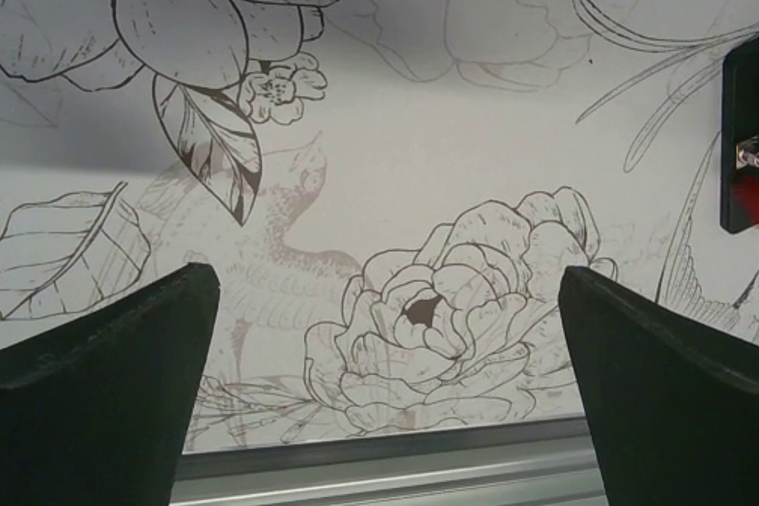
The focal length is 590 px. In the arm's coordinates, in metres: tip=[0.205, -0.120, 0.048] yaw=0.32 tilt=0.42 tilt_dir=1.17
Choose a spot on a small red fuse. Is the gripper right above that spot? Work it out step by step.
Small red fuse: at (752, 196)
Where the gripper would land: (333, 187)
Gap right in the picture ≈ 0.167 m
Gap up in the picture ≈ -0.027 m
Picture right, in the arm's axes = (cos(yaw), sin(yaw)) = (cos(0.32), sin(0.32)) = (0.949, 0.315)
Picture up, in the arm's axes = (-sin(yaw), cos(yaw)) = (-0.315, 0.949)
Move = gap right * picture right + gap up * picture up = 0.167 * (0.949, 0.315) + (-0.027) * (-0.315, 0.949) = (0.167, 0.027) m
New position = tip + move = (0.205, -0.120) + (0.167, 0.027) = (0.372, -0.093) m
Distance to move = sqrt(0.167^2 + 0.027^2) = 0.169 m
Lined up (within 0.02 m)? 0.169 >= 0.02, so no
